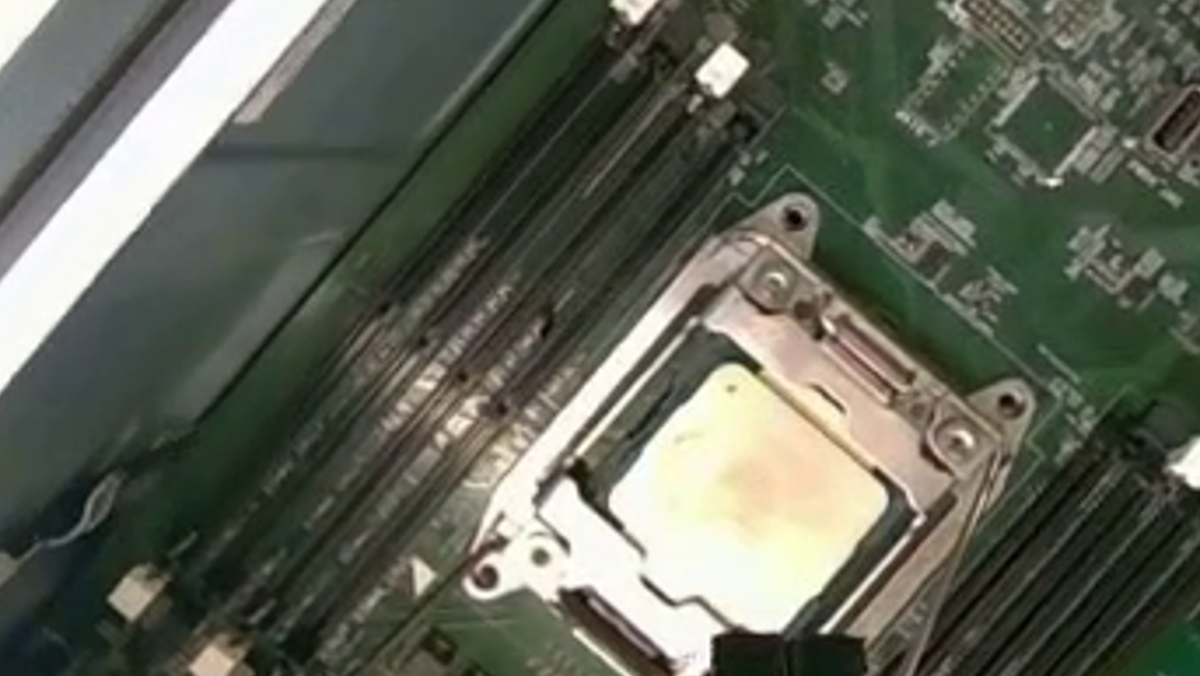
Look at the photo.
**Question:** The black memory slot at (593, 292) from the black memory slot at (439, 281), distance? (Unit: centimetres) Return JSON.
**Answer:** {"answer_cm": 3.1}

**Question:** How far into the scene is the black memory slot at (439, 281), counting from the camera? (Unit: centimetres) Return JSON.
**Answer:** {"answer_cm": 27.4}

